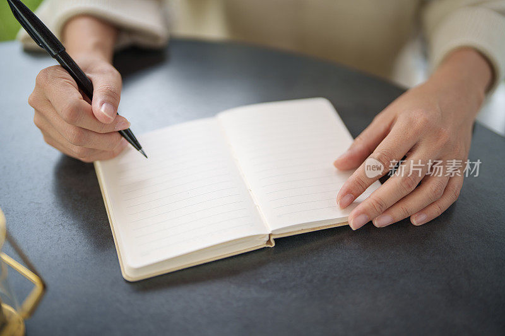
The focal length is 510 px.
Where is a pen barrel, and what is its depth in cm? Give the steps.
Location: (76, 73)
Endpoints: (59, 53), (92, 98)
Size in pixels = √((92 - 59)² + (98 - 53)²) = 56 px
True size ≈ 3.9 cm
Distance from the camera = focal length × true size / size in pixels = 510 × 3.9 / 56 = 35.5 cm
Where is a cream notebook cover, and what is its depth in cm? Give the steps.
Location: (226, 186)
Endpoints: (112, 224), (350, 143)
Size in pixels = √((350 - 112)² + (224 - 143)²) = 251 px
True size ≈ 17.7 cm
Distance from the camera = focal length × true size / size in pixels = 510 × 17.7 / 251 = 36.0 cm
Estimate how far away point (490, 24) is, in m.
0.470
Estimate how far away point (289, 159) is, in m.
0.382
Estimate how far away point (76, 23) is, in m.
0.483
